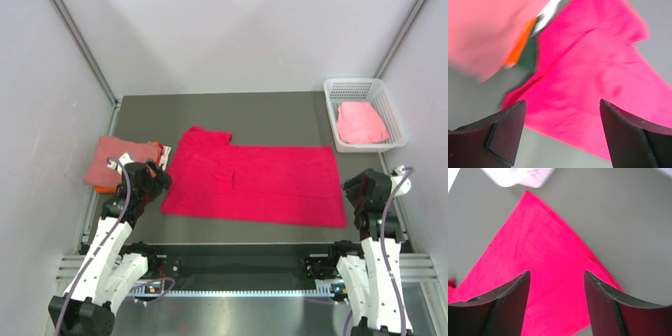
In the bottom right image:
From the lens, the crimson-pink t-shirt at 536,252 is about 0.33 m away.
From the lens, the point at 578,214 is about 0.29 m away.
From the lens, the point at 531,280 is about 0.34 m away.
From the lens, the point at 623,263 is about 0.26 m away.
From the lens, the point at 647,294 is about 0.24 m away.
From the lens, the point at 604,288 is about 0.09 m away.
